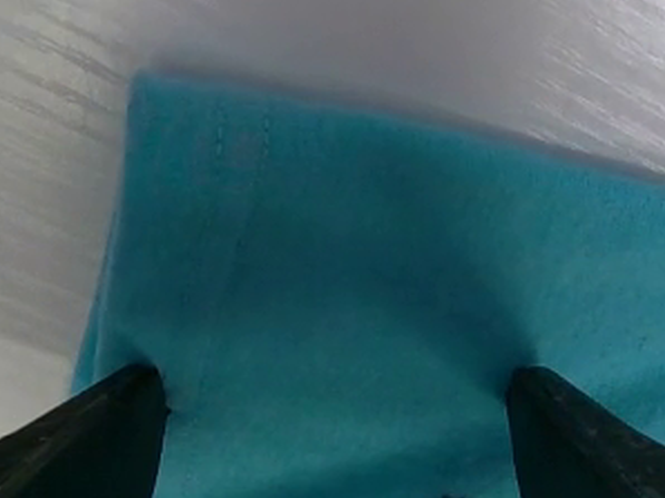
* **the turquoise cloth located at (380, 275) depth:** 14 cm
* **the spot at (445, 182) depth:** 13 cm
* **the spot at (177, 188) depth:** 13 cm
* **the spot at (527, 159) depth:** 13 cm
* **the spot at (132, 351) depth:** 15 cm
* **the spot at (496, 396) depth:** 15 cm
